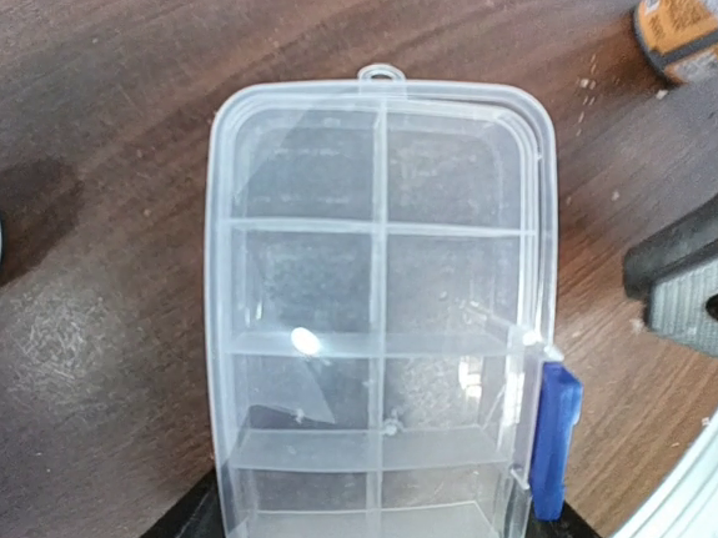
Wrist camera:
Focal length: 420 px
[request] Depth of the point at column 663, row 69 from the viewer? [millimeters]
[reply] 158 millimeters
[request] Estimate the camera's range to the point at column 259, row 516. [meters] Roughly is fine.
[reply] 0.07 meters
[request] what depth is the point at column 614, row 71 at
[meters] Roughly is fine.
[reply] 0.16 meters
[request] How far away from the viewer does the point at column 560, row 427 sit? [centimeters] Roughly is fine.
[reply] 6 centimeters
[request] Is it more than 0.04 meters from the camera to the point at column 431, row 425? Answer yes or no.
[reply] yes
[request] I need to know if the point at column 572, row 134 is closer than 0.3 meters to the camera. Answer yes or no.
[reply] yes
